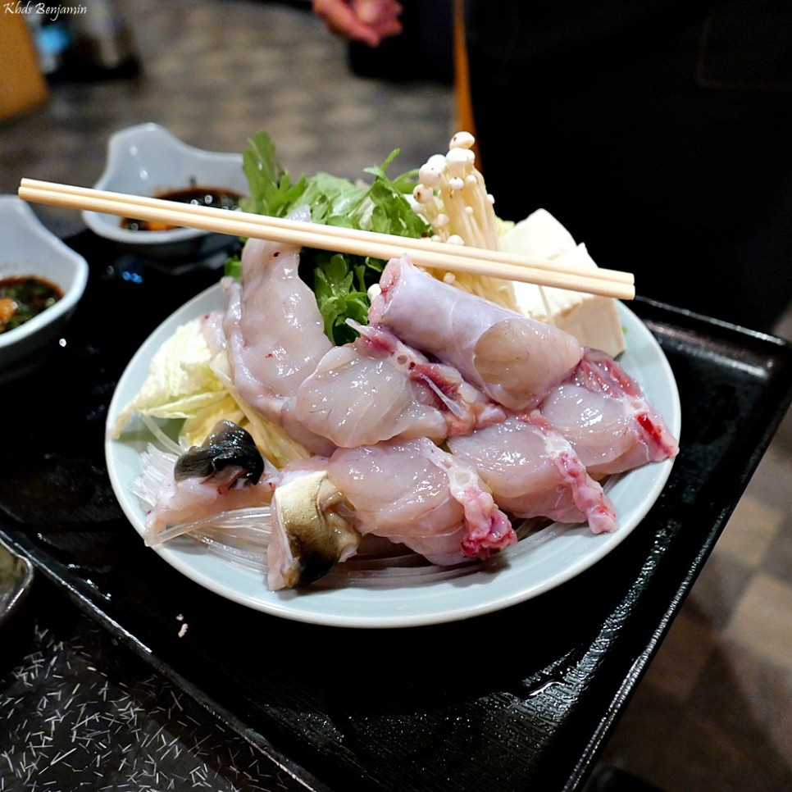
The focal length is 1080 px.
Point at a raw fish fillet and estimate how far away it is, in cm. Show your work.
Position in the image: (274, 335)
Edge pixels: (261, 240), (295, 439)
Span in the image = sqrt((295 - 261)^2 + (439 - 240)^2) = 202 px
Real span ≈ 7.5 cm
Depth = focal length * real span / span in the image = 1080 * 7.5 / 202 = 40.1 cm
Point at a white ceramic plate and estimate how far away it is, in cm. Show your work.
Position in the image: (434, 597)
Edge pixels: (130, 519), (647, 511)
Span in the image = sqrt((647 - 130)^2 + (519 - 511)^2) = 517 px
Real span ≈ 17.2 cm
Depth = focal length * real span / span in the image = 1080 * 17.2 / 517 = 35.9 cm
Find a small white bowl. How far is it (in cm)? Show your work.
Position in the image: (159, 177)
Edge pixels: (102, 175), (246, 195)
Span in the image = sqrt((246 - 102)^2 + (195 - 175)^2) = 145 px
Real span ≈ 7.9 cm
Depth = focal length * real span / span in the image = 1080 * 7.9 / 145 = 58.8 cm
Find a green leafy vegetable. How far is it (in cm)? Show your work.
Position in the image: (332, 211)
Edge pixels: (260, 132), (376, 281)
Span in the image = sqrt((376 - 260)^2 + (281 - 132)^2) = 189 px
Real span ≈ 7.5 cm
Depth = focal length * real span / span in the image = 1080 * 7.5 / 189 = 42.9 cm
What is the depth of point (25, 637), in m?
0.390
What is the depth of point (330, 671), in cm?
36.5
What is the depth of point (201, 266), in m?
0.547
